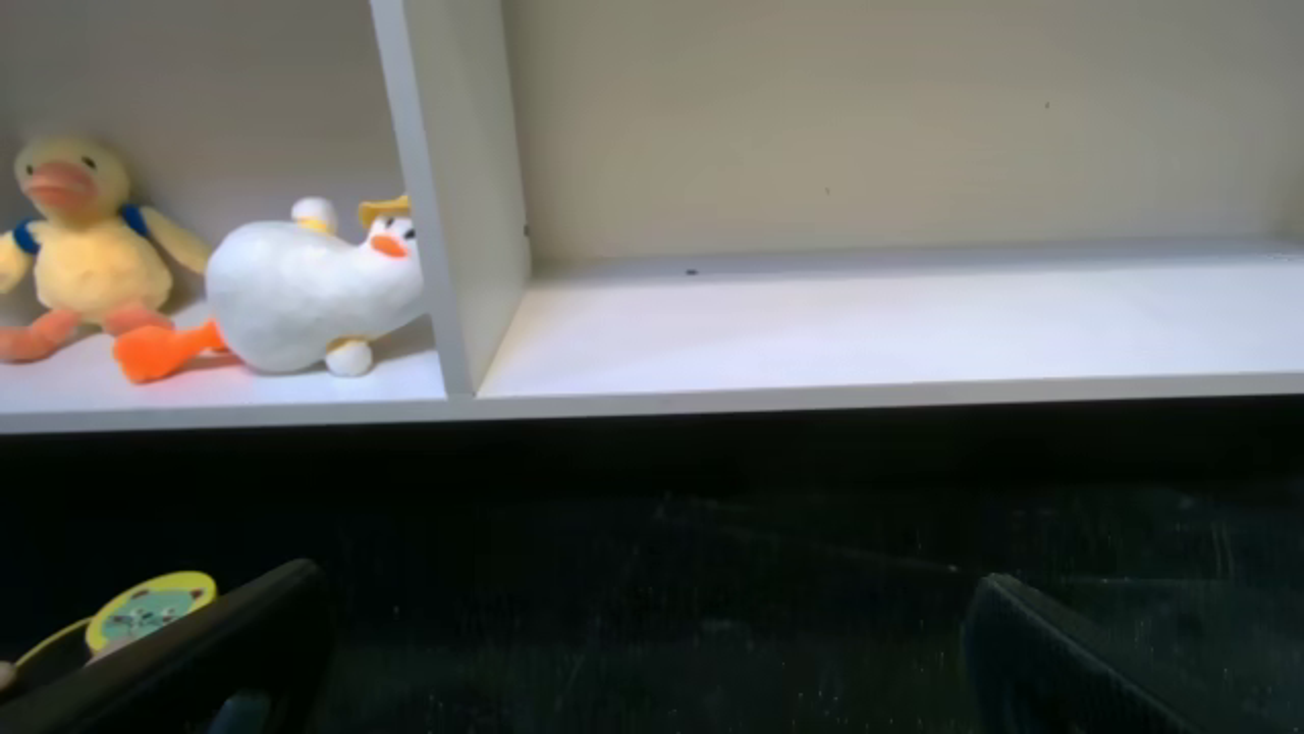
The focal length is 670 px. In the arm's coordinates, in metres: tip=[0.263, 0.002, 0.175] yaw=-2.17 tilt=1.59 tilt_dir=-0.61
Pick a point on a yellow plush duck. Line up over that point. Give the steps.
Yellow plush duck: pixel (102, 272)
Going straight down, the gripper lands: below the image
Gap right in the image ~ -0.322 m
Gap up in the image ~ 0.289 m
Image right, in the arm's axes = (cos(yaw), sin(yaw)) = (cos(-2.17), sin(-2.17)) = (-0.564, -0.826)
Image up, in the arm's axes = (-sin(yaw), cos(yaw)) = (0.826, -0.564)
Move = gap right * image right + gap up * image up = -0.322 * (-0.564, -0.826) + 0.289 * (0.826, -0.564) = (0.420, 0.103) m
New position = tip + move = (0.263, 0.002) + (0.420, 0.103) = (0.683, 0.105) m
Distance to move = sqrt(0.420**2 + 0.103**2) = 0.432 m
Lined up before the move (within 0.02 m)? 0.432 >= 0.02, so no
